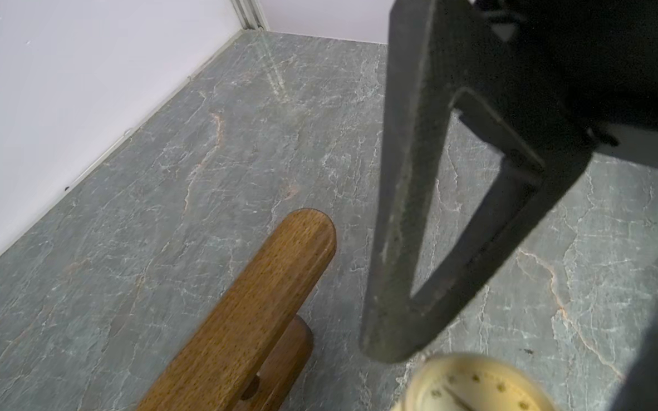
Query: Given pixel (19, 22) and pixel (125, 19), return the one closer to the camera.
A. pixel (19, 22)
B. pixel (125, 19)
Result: A.
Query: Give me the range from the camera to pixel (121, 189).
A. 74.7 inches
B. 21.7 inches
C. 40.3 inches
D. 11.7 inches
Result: B.
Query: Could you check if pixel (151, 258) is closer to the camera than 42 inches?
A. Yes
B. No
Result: A.
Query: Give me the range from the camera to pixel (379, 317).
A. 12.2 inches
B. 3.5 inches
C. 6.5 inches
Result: B.
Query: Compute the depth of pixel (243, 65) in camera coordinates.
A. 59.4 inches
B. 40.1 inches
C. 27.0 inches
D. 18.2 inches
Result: C.
